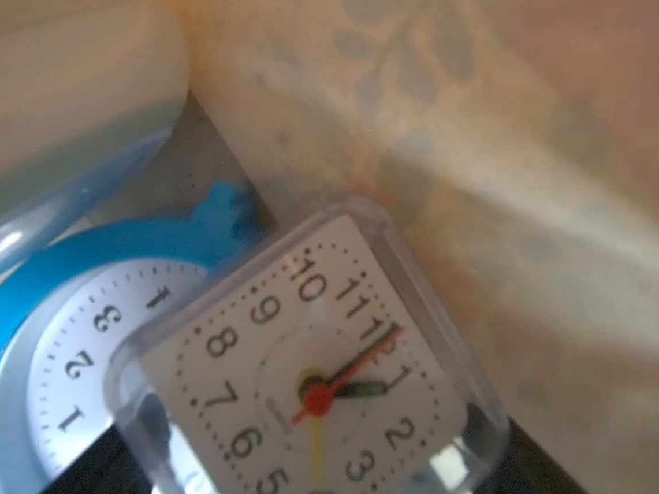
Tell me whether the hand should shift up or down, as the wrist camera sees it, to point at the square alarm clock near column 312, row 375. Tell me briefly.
It's up.
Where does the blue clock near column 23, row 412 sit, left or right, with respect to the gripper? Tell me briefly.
Going by the photo, left.
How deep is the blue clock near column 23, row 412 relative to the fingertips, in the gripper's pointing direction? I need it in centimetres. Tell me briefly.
Estimated 1.2 cm.
